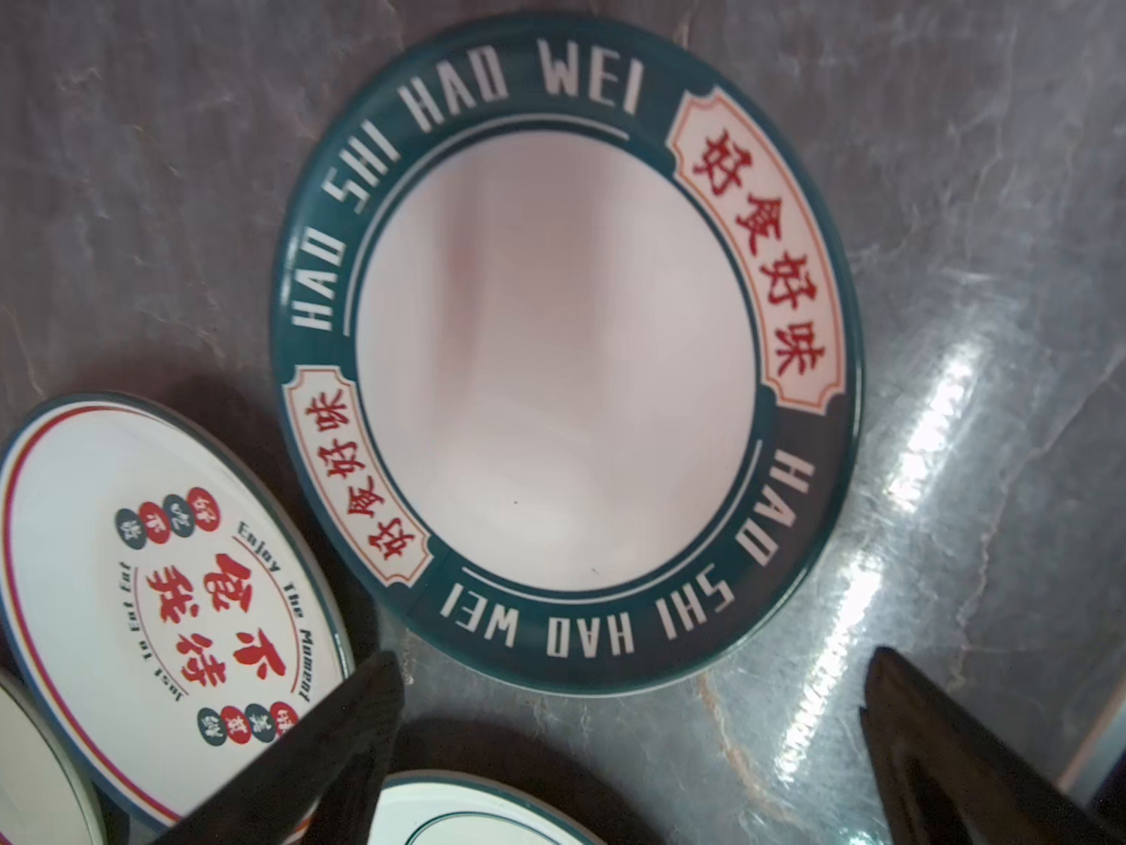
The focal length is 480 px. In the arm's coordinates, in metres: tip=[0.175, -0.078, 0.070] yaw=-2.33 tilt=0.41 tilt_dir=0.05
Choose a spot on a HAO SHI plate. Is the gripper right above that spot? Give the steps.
HAO SHI plate: pixel (566, 324)
Going straight down, the gripper lands at: (676, 546)
Error right in the image: about -0.036 m
Error up in the image: about 0.064 m
Image right, in the arm's axes = (cos(yaw), sin(yaw)) = (cos(-2.33), sin(-2.33)) = (-0.688, -0.725)
Image up, in the arm's axes = (-sin(yaw), cos(yaw)) = (0.725, -0.688)
Move = error right * image right + error up * image up = -0.036 * (-0.688, -0.725) + 0.064 * (0.725, -0.688) = (0.071, -0.018) m
New position = tip + move = (0.175, -0.078) + (0.071, -0.018) = (0.246, -0.096) m
Length of the move = sqrt(0.071^2 + (-0.018)^2) = 0.073 m
Lined up (within 0.02 m)? 0.073 >= 0.02, so no
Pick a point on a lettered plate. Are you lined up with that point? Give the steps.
Lettered plate: pixel (177, 629)
Going straight down, the gripper lands at: (676, 546)
Error right in the image: about -0.233 m
Error up in the image: about -0.068 m
Image right, in the arm's axes = (cos(yaw), sin(yaw)) = (cos(-2.33), sin(-2.33)) = (-0.688, -0.725)
Image up, in the arm's axes = (-sin(yaw), cos(yaw)) = (0.725, -0.688)
Move = error right * image right + error up * image up = -0.233 * (-0.688, -0.725) + (-0.068) * (0.725, -0.688) = (0.111, 0.216) m
New position = tip + move = (0.175, -0.078) + (0.111, 0.216) = (0.286, 0.138) m
Length of the move = sqrt(0.111^2 + 0.216^2) = 0.243 m
Lined up (within 0.02 m)? 0.243 >= 0.02, so no
